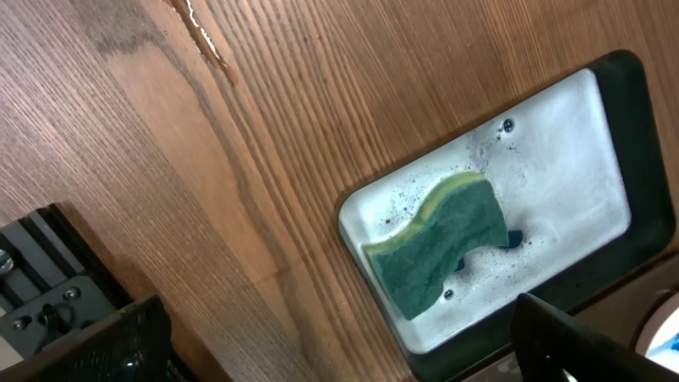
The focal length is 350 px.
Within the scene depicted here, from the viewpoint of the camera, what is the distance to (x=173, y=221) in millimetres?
260

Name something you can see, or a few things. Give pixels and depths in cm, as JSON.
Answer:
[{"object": "sponge", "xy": [446, 239], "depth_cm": 26.7}]

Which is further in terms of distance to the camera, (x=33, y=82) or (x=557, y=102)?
(x=557, y=102)

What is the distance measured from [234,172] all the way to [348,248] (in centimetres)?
11.0

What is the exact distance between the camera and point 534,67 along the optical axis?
0.291 m

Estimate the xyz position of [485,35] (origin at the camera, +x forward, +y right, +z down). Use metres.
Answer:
(0.277, 0.118, -0.127)

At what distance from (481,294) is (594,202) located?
139 mm

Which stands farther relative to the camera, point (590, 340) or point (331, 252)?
point (331, 252)

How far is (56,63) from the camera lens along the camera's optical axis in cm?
22.7

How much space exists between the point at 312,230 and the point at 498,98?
192 mm

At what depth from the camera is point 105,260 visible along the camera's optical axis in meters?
0.256

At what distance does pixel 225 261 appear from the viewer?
10.74 inches

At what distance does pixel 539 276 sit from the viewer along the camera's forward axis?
32.4 centimetres

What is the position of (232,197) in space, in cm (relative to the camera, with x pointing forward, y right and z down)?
(26.4, -8.3, 0.5)

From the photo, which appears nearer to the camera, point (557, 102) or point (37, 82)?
point (37, 82)

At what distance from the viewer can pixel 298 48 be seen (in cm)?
25.3

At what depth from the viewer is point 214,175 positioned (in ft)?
0.849

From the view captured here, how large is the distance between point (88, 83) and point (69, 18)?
1.61 inches
